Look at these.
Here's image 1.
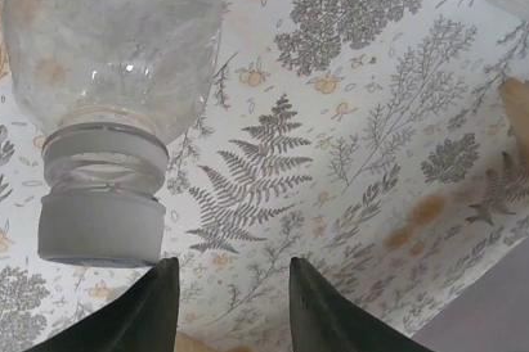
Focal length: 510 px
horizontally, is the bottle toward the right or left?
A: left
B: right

A

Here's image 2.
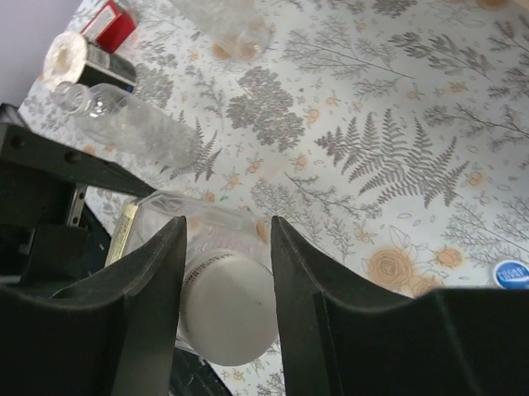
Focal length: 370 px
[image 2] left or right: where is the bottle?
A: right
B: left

B

